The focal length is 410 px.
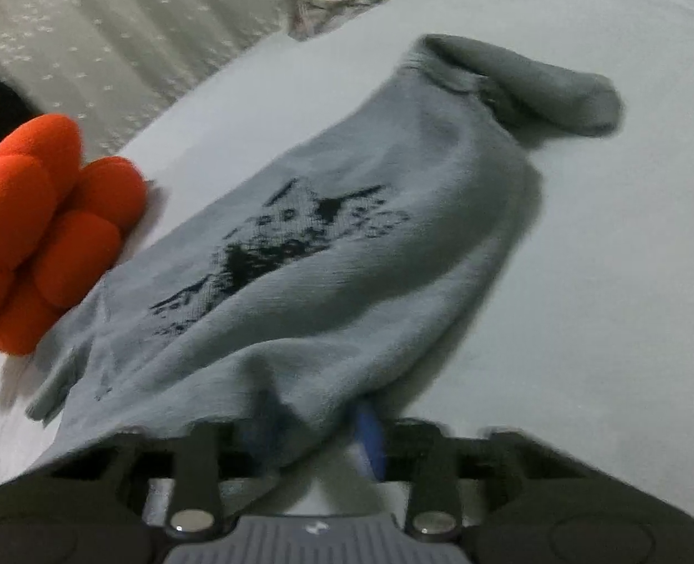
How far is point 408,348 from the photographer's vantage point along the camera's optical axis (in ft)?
0.48

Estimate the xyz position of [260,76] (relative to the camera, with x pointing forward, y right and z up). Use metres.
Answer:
(0.680, -0.152, 0.381)

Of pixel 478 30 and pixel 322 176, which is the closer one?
pixel 322 176

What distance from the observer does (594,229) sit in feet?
0.48

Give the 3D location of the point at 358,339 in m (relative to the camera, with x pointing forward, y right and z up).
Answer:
(0.158, 0.005, -0.022)

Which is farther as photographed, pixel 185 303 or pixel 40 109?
pixel 40 109

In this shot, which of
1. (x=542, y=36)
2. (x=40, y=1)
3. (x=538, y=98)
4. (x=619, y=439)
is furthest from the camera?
(x=40, y=1)

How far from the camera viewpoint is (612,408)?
0.10 metres

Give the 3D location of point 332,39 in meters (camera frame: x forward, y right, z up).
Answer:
(0.604, -0.016, 0.408)

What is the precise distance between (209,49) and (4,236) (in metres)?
1.92

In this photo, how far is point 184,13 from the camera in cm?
164.7

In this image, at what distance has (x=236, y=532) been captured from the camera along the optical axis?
5.2 cm

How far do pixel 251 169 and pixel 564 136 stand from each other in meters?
0.28

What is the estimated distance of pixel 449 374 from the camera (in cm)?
14.3

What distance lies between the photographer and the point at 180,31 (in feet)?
5.59

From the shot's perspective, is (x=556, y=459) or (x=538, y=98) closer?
(x=556, y=459)

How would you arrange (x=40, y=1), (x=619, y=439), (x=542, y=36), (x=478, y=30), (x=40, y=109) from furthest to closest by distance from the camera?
1. (x=40, y=109)
2. (x=40, y=1)
3. (x=478, y=30)
4. (x=542, y=36)
5. (x=619, y=439)

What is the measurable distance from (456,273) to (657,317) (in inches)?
3.19

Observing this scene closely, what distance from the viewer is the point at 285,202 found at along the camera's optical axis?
25.8cm

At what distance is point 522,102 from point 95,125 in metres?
2.38

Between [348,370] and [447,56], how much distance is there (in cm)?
16.9

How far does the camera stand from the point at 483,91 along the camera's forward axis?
18.5 cm

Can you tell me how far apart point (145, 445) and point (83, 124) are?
2.46 metres
